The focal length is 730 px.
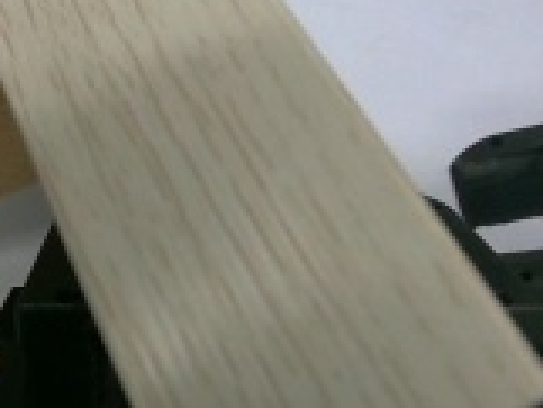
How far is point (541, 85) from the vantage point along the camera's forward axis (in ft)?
1.220

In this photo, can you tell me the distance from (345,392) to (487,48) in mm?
352

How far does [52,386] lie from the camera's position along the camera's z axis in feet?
0.248

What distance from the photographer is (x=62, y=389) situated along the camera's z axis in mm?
76

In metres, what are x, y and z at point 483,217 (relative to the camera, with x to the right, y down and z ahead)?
(0.052, 0.004, 0.188)

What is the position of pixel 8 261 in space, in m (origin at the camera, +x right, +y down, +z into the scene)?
(-0.091, 0.020, 0.245)

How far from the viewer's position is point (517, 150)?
0.577 feet

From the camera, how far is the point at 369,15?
37.5 cm

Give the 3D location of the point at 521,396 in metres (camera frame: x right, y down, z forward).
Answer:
(0.018, 0.014, 0.055)

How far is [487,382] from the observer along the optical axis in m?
0.056

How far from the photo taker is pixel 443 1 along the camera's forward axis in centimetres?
39.6

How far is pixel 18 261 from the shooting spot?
247 mm

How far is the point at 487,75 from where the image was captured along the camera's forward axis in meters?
0.367
